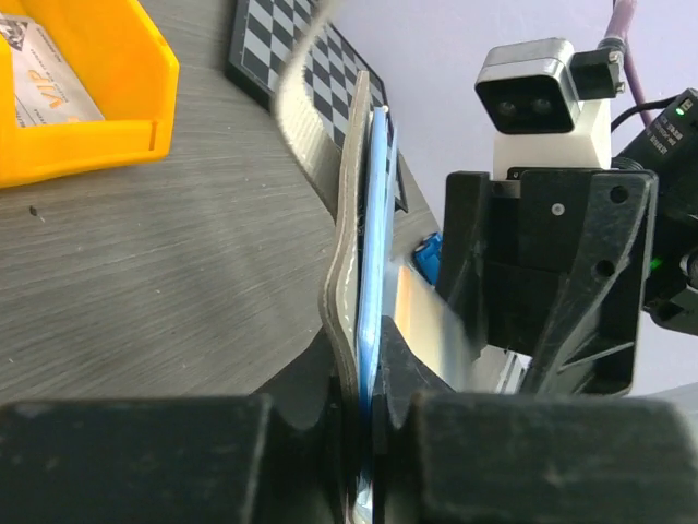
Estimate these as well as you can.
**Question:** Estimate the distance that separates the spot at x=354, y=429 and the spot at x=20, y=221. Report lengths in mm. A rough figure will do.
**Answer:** approximately 262 mm

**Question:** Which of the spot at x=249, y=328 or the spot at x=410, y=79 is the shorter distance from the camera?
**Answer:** the spot at x=249, y=328

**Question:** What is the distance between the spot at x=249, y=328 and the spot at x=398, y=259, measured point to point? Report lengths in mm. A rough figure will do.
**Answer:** approximately 305 mm

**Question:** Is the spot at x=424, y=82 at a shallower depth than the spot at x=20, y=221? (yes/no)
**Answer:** no

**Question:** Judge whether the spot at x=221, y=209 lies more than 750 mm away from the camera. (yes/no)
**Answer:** no

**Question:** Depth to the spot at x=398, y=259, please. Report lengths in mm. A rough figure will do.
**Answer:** approximately 633 mm

